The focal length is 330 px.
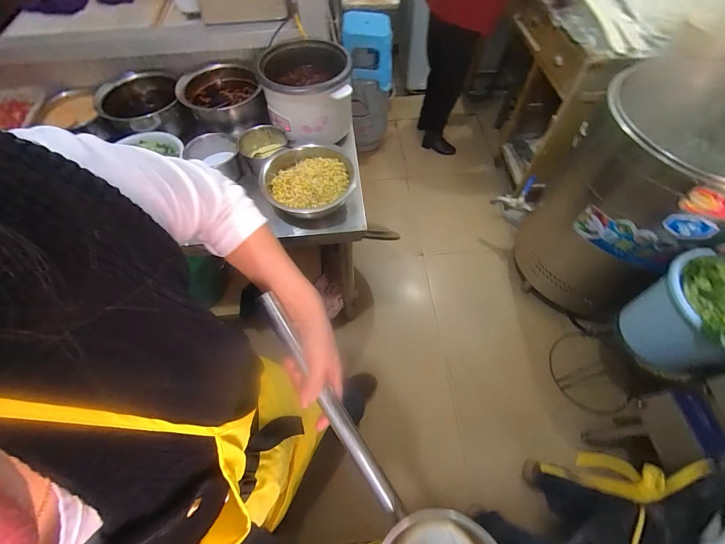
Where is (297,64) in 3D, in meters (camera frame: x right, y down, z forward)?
(-0.211, -0.669, 1.048)

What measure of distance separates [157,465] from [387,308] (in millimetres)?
1656

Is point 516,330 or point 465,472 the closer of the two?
point 465,472

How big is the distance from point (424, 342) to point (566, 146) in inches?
45.38

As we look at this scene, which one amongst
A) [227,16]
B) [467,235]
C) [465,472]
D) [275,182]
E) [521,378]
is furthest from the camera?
[467,235]

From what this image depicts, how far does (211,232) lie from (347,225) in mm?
538

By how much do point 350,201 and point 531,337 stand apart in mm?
1236

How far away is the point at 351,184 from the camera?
0.932 metres

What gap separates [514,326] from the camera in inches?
66.02

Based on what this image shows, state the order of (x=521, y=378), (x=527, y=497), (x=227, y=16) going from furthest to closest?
(x=521, y=378), (x=527, y=497), (x=227, y=16)

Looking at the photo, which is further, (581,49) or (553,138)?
(553,138)

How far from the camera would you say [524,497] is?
1.256 m

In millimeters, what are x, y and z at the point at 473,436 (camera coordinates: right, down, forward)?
(503, 743, 1475)

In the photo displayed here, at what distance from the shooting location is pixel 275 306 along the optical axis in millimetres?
411

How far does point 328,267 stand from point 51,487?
52.38 inches

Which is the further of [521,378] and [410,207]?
[410,207]

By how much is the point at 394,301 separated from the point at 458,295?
355mm

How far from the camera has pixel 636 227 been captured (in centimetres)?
108.3

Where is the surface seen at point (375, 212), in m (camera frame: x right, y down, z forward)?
(0.078, -0.364, 1.986)

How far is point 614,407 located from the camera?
4.500 ft

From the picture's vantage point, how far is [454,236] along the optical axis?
1875 millimetres

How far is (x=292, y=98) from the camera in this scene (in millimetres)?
904

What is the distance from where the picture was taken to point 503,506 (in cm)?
126.6
